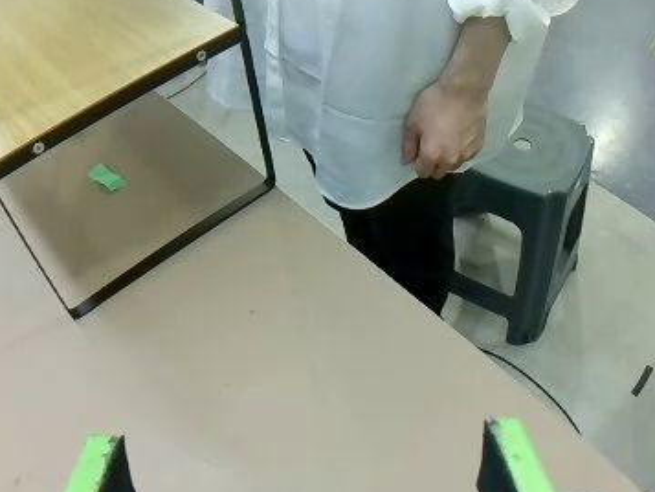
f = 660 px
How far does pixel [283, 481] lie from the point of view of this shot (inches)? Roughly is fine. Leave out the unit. 16
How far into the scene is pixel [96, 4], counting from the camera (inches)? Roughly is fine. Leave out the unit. 20
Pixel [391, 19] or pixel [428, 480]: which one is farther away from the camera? pixel [391, 19]
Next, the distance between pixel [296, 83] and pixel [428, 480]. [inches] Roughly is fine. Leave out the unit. 19
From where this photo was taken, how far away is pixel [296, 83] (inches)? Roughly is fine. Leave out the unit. 29
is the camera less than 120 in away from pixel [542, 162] Yes.
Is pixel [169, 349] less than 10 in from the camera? No.
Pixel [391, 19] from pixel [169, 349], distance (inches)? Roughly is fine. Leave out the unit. 15
